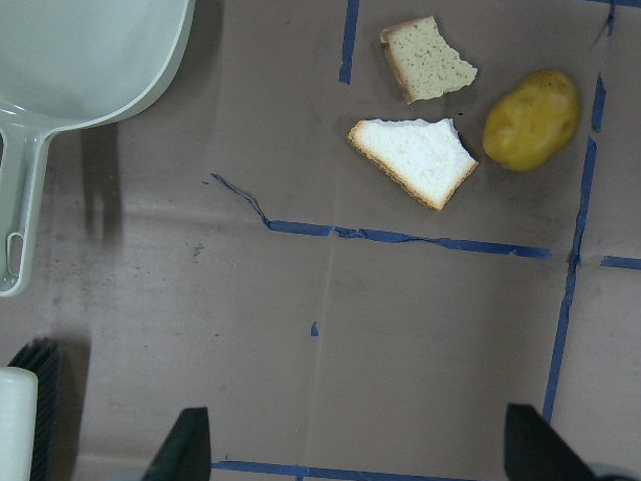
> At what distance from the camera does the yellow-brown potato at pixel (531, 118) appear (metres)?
0.403
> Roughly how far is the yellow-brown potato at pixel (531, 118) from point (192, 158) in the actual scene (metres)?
0.294
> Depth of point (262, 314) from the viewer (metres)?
0.460
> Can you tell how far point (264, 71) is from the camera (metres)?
0.436
